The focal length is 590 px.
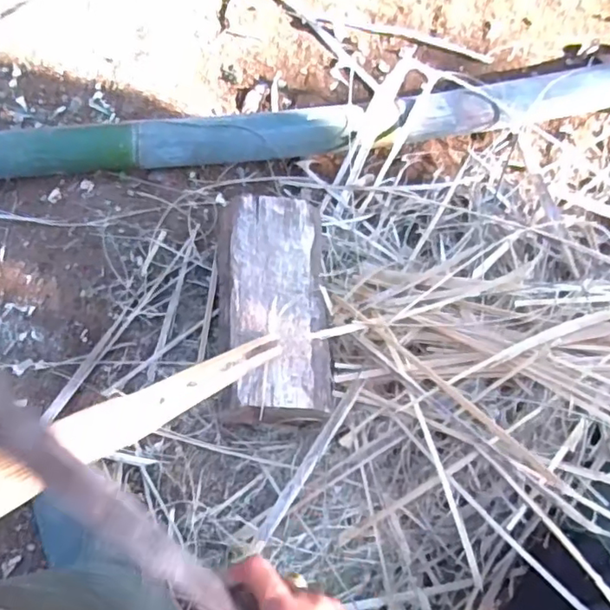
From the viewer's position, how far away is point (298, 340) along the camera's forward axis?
66.7cm

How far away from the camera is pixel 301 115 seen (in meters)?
0.853

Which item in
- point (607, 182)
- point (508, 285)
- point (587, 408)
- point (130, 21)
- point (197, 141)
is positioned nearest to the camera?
point (587, 408)

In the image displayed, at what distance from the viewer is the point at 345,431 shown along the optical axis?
27.25 inches

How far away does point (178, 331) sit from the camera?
0.797 m

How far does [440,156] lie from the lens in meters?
0.927

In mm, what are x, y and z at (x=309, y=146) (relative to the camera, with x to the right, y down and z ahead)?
(6, -236, 882)

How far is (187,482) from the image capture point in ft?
2.354

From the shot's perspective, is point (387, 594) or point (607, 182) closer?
point (387, 594)

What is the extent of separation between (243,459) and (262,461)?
24 mm

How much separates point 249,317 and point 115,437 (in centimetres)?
36.5

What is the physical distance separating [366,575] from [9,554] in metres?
0.420

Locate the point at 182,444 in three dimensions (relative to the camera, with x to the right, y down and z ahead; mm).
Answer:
(-156, 177, 734)

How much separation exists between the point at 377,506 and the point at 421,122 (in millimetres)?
542

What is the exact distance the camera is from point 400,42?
3.368 feet

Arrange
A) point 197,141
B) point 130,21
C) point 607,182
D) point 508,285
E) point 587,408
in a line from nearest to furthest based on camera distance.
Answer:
1. point 587,408
2. point 508,285
3. point 197,141
4. point 607,182
5. point 130,21

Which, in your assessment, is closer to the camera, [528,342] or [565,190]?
[528,342]

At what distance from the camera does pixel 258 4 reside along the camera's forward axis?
3.455ft

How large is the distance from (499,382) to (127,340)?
0.475 m

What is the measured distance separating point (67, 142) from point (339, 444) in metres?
0.552

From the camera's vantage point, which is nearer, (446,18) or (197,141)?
(197,141)

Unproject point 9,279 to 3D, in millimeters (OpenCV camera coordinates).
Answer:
(-418, -36, 810)

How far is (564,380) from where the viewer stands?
2.048ft
